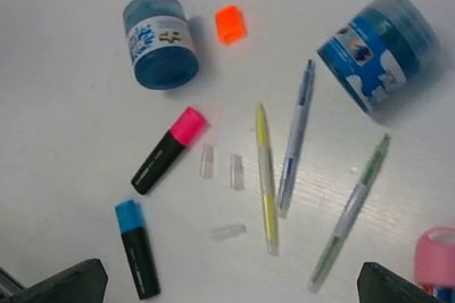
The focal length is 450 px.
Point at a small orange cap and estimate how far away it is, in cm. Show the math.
Position in the image: (230, 23)
Endpoints: (224, 6), (234, 41)
Size in the image = sqrt((234 - 224)^2 + (41 - 6)^2) = 36 px
True size ≈ 3.7 cm
Depth = focal length * true size / size in the image = 450 * 3.7 / 36 = 46.2 cm
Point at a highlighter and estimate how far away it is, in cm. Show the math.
Position in the image: (189, 125)
Endpoints: (134, 188), (199, 114)
Size in the image = sqrt((199 - 134)^2 + (188 - 114)^2) = 98 px
True size ≈ 10.6 cm
Depth = focal length * true size / size in the image = 450 * 10.6 / 98 = 48.7 cm
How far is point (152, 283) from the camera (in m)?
0.455
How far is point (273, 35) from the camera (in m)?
0.429
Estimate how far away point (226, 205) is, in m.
0.432
